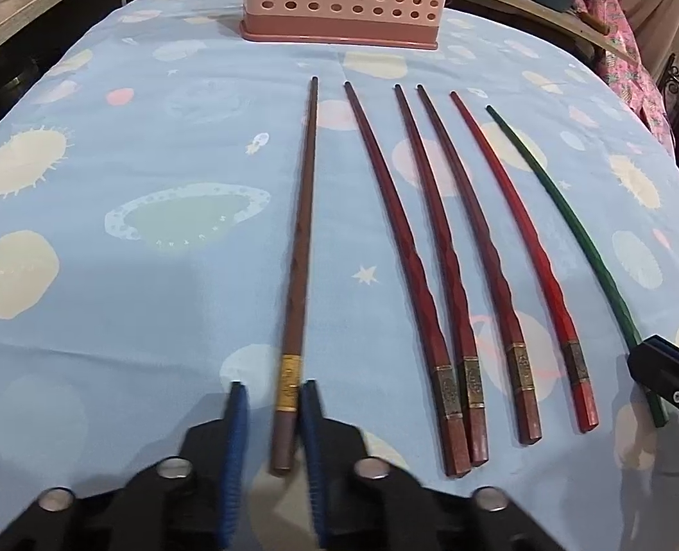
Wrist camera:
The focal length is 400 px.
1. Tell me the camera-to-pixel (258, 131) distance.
roughly 20.5 cm
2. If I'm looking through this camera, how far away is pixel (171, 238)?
roughly 15.4 cm
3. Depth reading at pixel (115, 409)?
roughly 11.1 cm
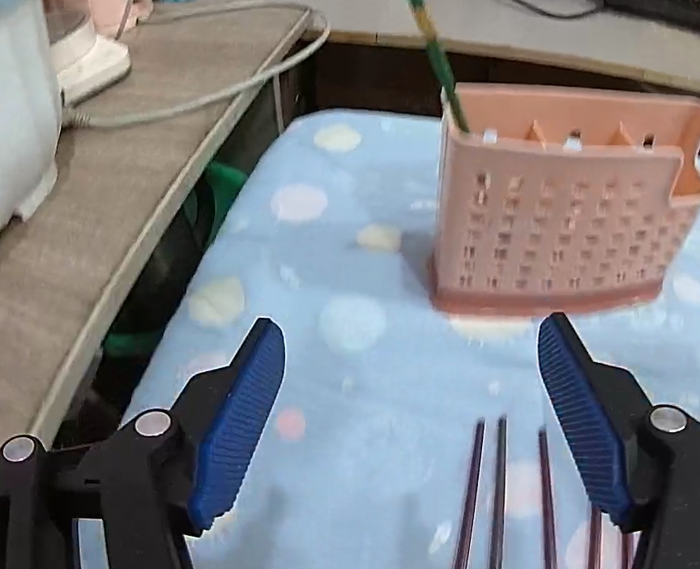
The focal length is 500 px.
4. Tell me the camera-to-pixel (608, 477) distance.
roughly 7.1 cm
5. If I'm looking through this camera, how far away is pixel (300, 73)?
roughly 75.5 cm
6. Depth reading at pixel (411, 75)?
roughly 72.9 cm
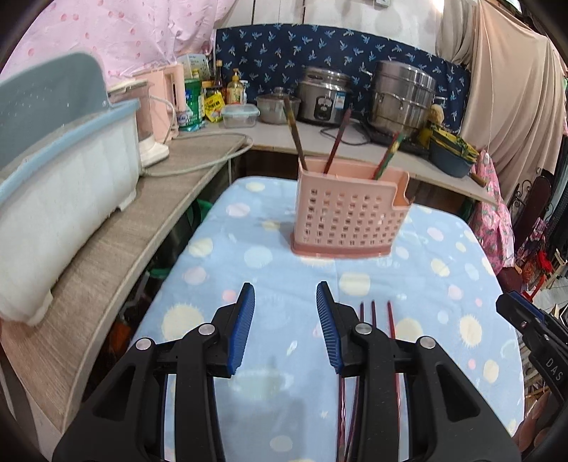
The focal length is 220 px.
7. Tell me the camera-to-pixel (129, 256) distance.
roughly 24.4 cm
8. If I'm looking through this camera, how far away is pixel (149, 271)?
roughly 45.6 cm
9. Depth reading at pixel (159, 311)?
roughly 25.7 cm
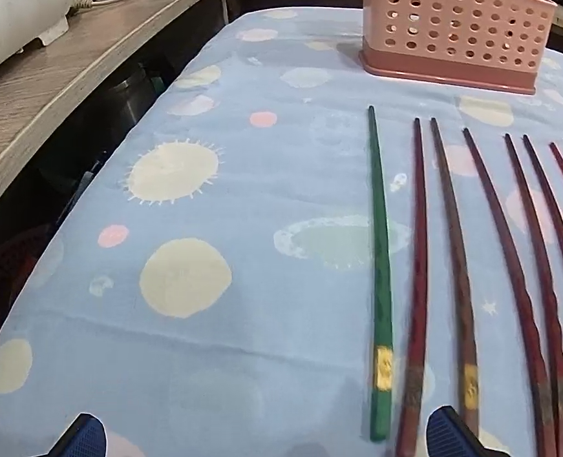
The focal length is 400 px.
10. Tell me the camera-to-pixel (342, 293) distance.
roughly 18.6 cm
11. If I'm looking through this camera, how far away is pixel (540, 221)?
roughly 21.4 cm
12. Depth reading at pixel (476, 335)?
roughly 16.7 cm
